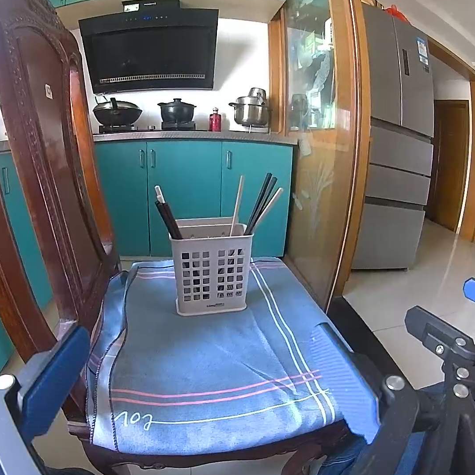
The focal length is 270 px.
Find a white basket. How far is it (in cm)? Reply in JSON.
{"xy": [211, 261], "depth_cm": 47.0}
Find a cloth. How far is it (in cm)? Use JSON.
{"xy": [174, 385], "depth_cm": 34.3}
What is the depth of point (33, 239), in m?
1.002
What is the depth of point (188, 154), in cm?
145.2
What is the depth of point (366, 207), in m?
1.406
